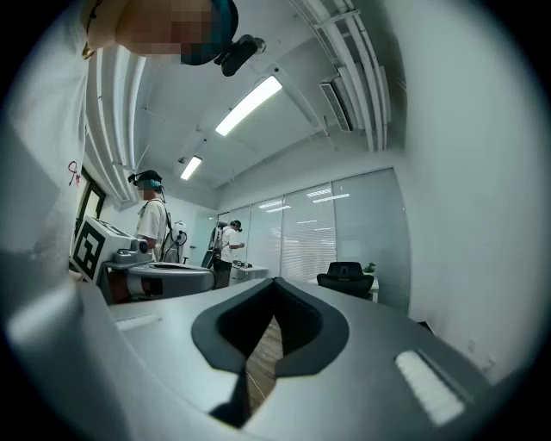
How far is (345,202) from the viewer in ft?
7.05

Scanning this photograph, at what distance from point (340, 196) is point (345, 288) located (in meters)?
1.67

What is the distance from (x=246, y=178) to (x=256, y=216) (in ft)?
5.38

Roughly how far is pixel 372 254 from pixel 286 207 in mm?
1999

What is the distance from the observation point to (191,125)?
2.27 m

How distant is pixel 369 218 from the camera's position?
5.989 feet

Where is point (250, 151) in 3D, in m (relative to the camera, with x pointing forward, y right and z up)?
(3.276, -0.661, 1.767)

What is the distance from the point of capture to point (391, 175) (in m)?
1.69

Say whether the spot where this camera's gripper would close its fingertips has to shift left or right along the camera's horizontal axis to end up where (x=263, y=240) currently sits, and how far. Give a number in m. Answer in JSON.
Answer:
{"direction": "left", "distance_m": 0.285}

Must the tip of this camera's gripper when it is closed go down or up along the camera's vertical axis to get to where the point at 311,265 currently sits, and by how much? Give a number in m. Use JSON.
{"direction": "down", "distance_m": 0.878}

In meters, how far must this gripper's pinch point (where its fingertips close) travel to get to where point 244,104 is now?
2.15

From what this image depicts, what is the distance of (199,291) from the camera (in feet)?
0.37

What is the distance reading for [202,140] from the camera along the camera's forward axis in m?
2.85

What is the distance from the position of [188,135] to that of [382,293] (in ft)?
16.41

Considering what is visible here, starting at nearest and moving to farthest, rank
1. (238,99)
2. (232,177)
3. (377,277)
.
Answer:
(377,277)
(238,99)
(232,177)

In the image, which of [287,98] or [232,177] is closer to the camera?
[287,98]

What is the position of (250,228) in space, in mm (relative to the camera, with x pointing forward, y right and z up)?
(3731, -737, -364)

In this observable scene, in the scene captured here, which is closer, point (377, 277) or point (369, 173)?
point (377, 277)

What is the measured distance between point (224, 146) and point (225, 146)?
52 mm

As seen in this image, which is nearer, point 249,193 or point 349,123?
point 349,123

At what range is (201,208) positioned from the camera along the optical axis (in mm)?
4849

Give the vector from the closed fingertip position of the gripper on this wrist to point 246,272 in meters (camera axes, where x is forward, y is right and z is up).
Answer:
(2.707, -0.653, -1.248)

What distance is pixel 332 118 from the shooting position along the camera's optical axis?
2140 millimetres

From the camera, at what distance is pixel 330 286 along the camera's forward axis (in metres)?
1.13

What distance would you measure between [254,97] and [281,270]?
308.8 centimetres

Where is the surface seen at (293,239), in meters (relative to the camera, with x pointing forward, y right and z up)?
(2.709, 0.378, -0.484)

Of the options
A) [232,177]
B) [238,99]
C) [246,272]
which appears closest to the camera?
[238,99]
